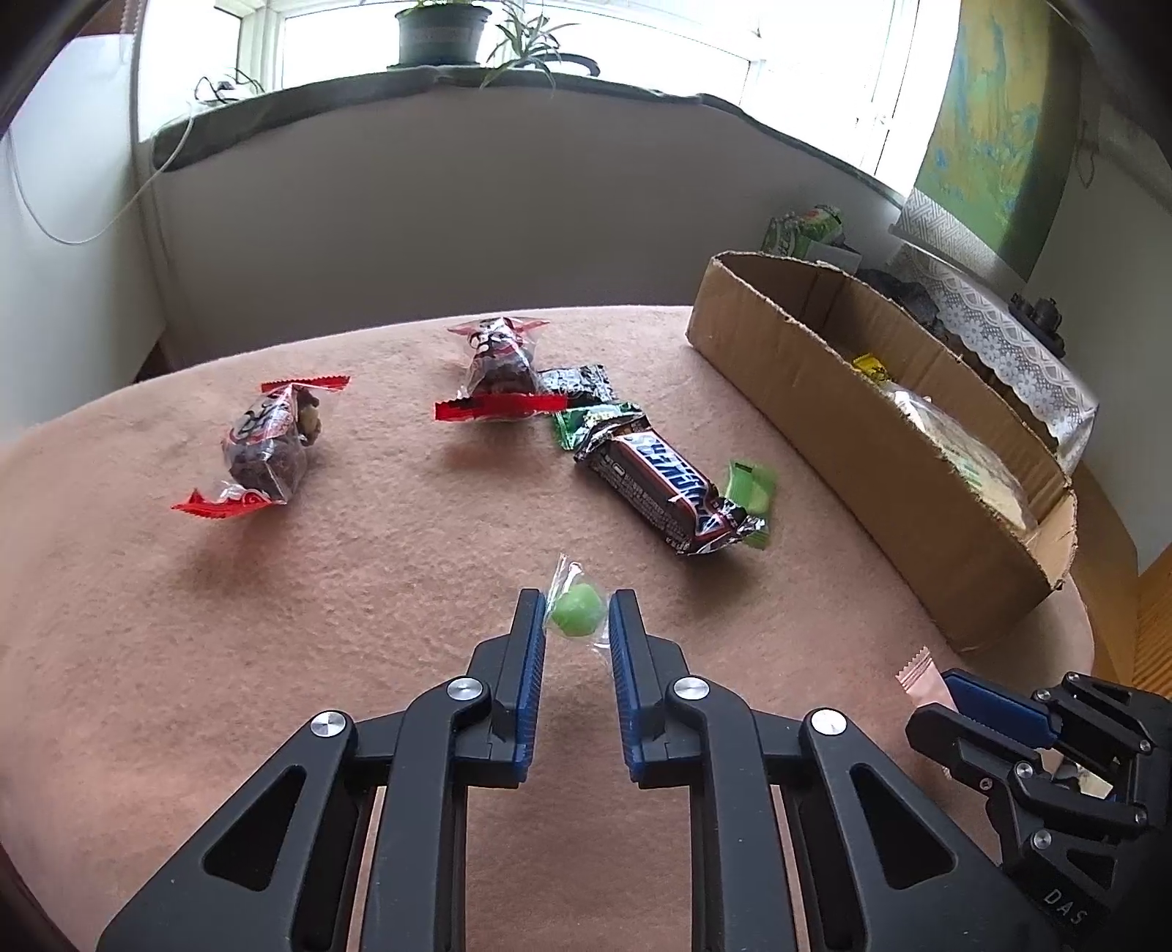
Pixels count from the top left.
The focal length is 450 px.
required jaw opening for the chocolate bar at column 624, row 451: 28 millimetres
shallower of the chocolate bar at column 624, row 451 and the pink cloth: the pink cloth
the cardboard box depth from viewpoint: 200 millimetres
